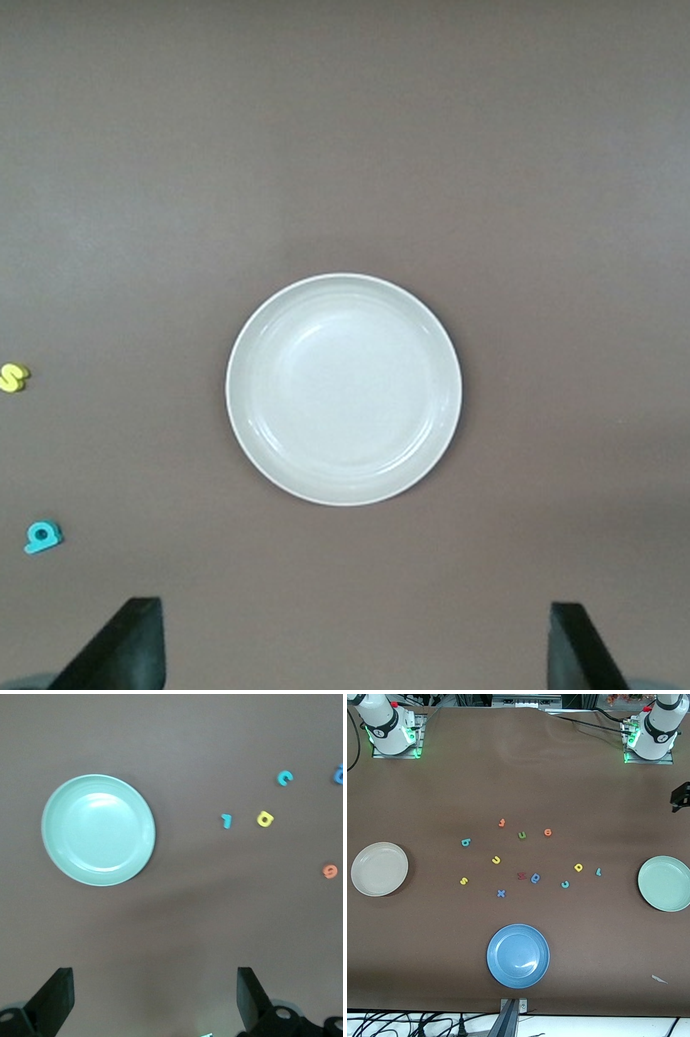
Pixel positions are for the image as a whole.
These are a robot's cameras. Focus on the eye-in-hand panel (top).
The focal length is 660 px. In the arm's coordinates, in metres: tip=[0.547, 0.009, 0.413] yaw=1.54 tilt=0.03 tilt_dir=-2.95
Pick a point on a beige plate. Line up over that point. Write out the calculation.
Beige plate: pixel (342, 389)
Going straight down, the gripper lands at: (391, 405)
Error right in the picture ≈ -0.042 m
Error up in the picture ≈ 0.014 m
Picture right, in the arm's axes = (cos(yaw), sin(yaw)) = (cos(1.54), sin(1.54)) = (0.031, 1.000)
Picture up, in the arm's axes = (-sin(yaw), cos(yaw)) = (-1.000, 0.031)
Move = error right · picture right + error up · picture up = -0.042 · (0.031, 1.000) + 0.014 · (-1.000, 0.031) = (-0.015, -0.042) m
Target = tip + move = (0.547, 0.009) + (-0.015, -0.042) = (0.532, -0.033) m
Distance to move = √((-0.015)² + (-0.042)²) = 0.045 m
Lined up before the move (within 0.02 m)? 0.045 ≥ 0.02, so no
